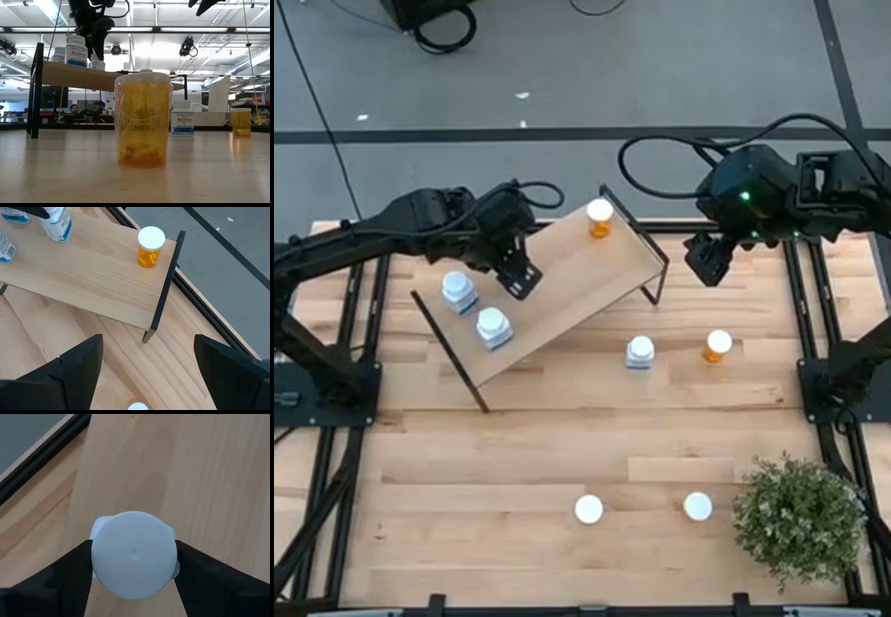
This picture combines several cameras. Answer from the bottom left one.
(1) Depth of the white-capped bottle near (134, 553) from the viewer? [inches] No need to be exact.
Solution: 4 inches
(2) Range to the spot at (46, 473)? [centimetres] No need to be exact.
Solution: 32 centimetres
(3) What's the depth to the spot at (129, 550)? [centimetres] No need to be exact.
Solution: 9 centimetres
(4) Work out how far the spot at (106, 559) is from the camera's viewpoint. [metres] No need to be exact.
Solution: 0.09 metres
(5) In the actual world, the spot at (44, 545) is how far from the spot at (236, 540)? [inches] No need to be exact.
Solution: 10 inches
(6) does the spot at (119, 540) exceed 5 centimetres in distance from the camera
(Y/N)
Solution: Y
